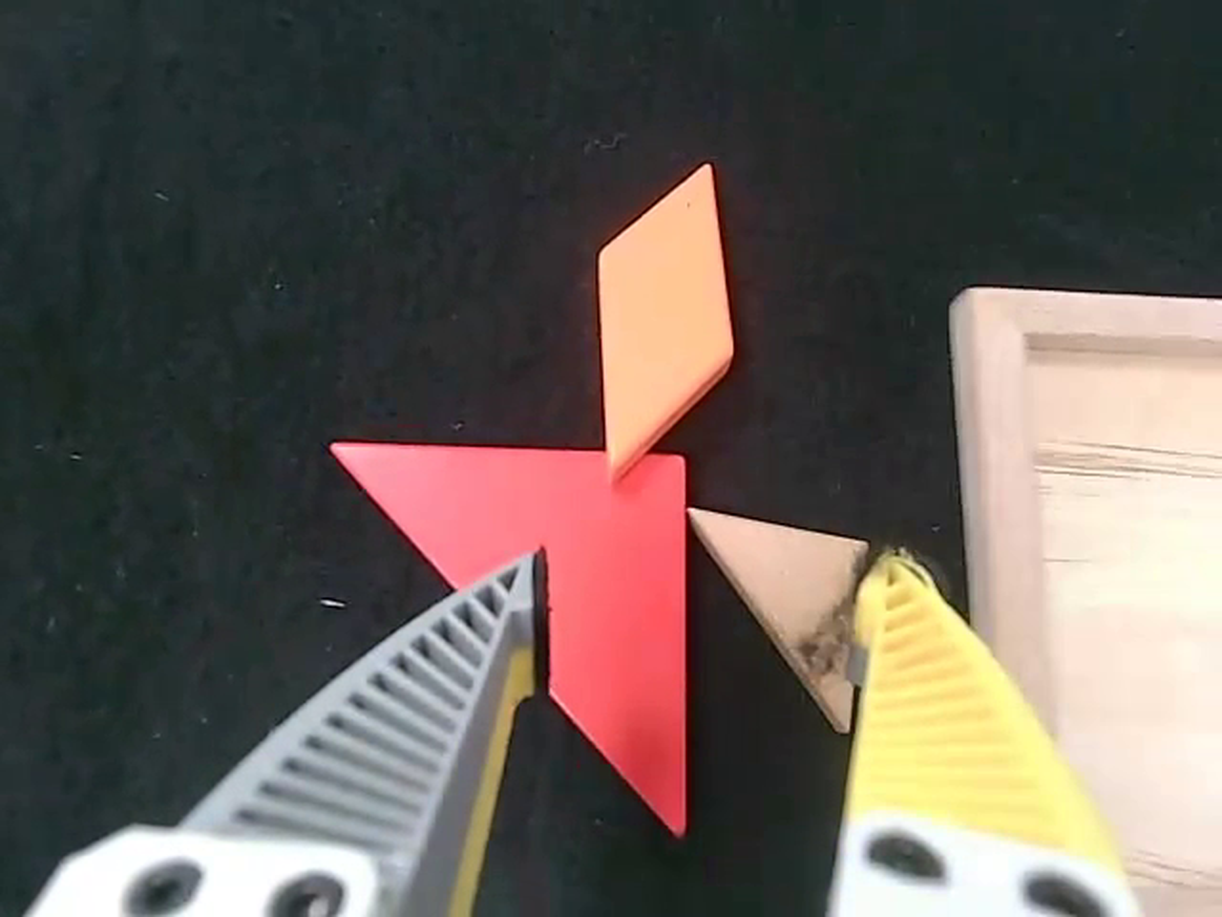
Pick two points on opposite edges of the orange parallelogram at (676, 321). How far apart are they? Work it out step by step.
Physical size ≈ 2.6 cm
Opposite edges: (600, 326), (729, 318)
Size in the image = √((729 - 600)² + (326 - 318)²) = 129 px
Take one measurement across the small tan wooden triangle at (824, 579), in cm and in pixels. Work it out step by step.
Physical size ≈ 2.5 cm
Opposite edges: (761, 625), (867, 549)
Size in the image = √((867 - 761)² + (625 - 549)²) = 130 px
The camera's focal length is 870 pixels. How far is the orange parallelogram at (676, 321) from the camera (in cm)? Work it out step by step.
Depth = focal length × physical size / size in the image = 870 × 2.6 / 129 = 17.5 cm
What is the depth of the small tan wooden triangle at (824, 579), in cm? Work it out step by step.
Depth = focal length × physical size / size in the image = 870 × 2.5 / 130 = 16.7 cm
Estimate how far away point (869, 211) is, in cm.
19.1
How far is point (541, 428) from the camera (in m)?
0.177
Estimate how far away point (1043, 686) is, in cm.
16.0
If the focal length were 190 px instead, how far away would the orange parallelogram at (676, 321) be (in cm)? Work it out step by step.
Depth = focal length × physical size / size in the image = 190 × 2.6 / 129 = 3.8 cm
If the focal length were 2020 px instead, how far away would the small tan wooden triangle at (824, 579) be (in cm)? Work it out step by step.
Depth = focal length × physical size / size in the image = 2020 × 2.5 / 130 = 38.8 cm
